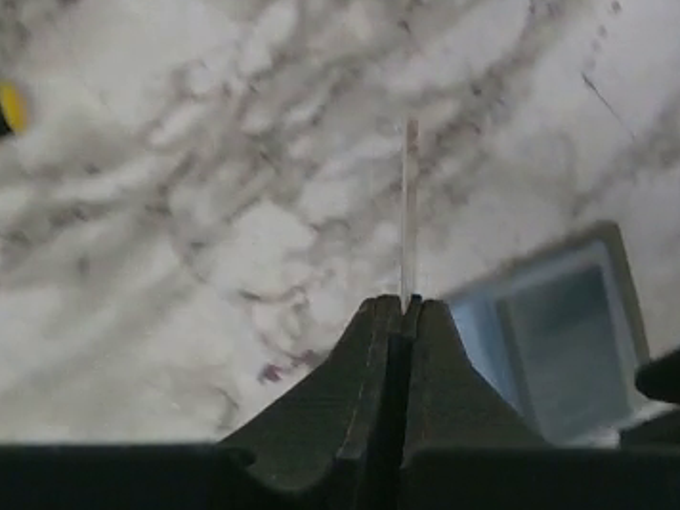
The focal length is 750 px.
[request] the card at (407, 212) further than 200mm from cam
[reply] Yes.
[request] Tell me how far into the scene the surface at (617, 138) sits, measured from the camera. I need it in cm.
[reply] About 34.6cm.
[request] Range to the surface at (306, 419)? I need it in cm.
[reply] I'd say 8.7cm.
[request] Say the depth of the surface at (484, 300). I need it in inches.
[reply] It's 13.6in away.
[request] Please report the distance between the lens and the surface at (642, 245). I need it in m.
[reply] About 0.363m from the camera.
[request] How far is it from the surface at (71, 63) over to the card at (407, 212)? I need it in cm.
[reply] Approximately 14.2cm.
